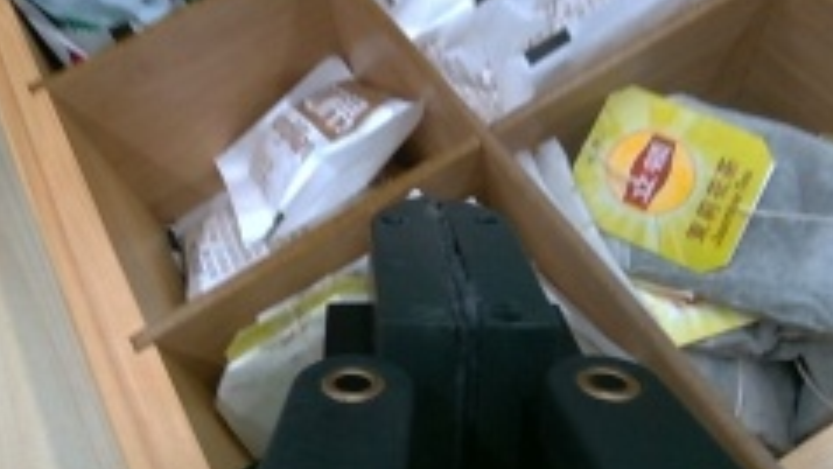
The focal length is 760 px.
**Please work out how wide the yellow tag at pixel column 673, row 166 is.**
0.032 metres

**depth of the yellow tag at pixel column 673, row 166**
0.140 metres

